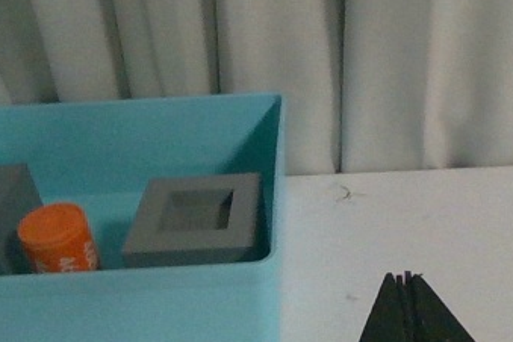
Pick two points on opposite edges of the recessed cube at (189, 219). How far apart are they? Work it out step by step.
Physical span ≈ 8.9 cm
Edge pixels: (133, 223), (257, 216)
Apparent span = sqrt((257 - 133)^2 + (223 - 216)^2) = 124 px
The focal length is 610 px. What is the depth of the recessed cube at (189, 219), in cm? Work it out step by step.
Distance from the camera = focal length * physical span / apparent span = 610 * 8.9 / 124 = 43.8 cm
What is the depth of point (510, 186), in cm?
59.7
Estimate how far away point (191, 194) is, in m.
0.46
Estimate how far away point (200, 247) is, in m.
0.41
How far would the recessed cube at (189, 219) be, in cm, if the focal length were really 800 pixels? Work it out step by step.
Distance from the camera = focal length * physical span / apparent span = 800 * 8.9 / 124 = 57.4 cm
